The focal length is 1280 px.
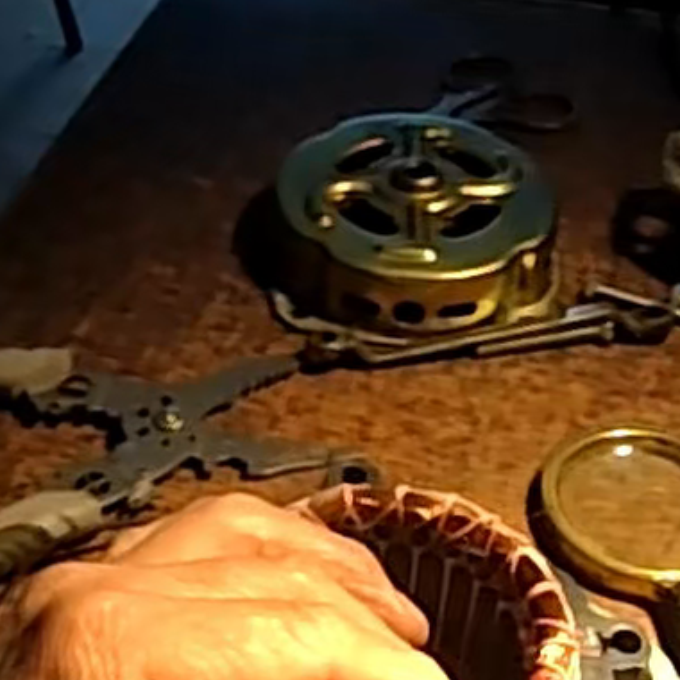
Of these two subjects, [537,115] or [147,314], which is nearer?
[147,314]

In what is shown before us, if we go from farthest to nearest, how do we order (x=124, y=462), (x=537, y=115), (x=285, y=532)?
(x=537, y=115) → (x=124, y=462) → (x=285, y=532)

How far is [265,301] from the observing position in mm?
505

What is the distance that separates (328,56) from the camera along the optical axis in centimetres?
64.4

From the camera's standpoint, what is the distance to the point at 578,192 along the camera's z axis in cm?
56.3

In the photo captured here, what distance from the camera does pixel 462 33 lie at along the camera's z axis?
664 millimetres

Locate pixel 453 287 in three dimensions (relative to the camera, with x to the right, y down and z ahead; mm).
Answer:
(43, -20, 479)

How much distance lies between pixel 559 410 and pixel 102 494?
0.542 feet

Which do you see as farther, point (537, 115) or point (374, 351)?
point (537, 115)

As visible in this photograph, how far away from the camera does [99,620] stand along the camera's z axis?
0.811 ft

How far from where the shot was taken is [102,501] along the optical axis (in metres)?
0.414

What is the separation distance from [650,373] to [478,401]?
0.224 feet

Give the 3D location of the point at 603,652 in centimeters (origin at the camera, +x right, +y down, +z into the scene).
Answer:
(6.7, 7.9, 32.5)

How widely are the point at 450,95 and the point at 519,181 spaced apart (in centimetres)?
11.3

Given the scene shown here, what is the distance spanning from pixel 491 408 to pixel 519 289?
0.057 m

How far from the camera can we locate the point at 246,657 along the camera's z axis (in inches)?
9.93

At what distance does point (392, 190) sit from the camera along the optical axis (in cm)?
50.4

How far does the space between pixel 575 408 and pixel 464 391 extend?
41mm

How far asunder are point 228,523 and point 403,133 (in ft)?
0.915

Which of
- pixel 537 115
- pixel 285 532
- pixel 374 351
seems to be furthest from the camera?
pixel 537 115

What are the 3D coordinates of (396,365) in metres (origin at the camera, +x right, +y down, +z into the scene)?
(0.021, 0.010, 0.479)

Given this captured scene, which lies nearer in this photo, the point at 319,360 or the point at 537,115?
the point at 319,360

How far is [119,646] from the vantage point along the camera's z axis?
0.245 meters
